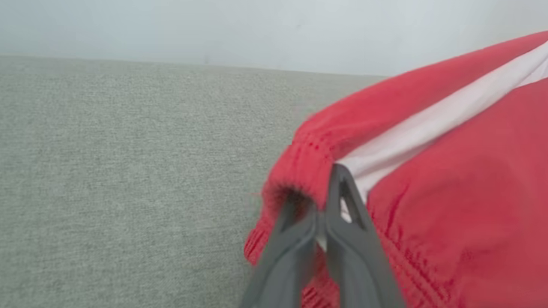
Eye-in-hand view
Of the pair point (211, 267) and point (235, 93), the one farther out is point (235, 93).
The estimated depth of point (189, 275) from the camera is 16.4 centimetres.
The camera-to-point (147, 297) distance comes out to 15.4 centimetres.
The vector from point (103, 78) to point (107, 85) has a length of 1.4 centimetres.
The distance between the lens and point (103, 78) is 28.6 centimetres.
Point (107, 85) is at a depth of 27.6 centimetres.
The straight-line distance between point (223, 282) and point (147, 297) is 3.0 centimetres.
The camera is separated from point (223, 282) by 16.4 centimetres.
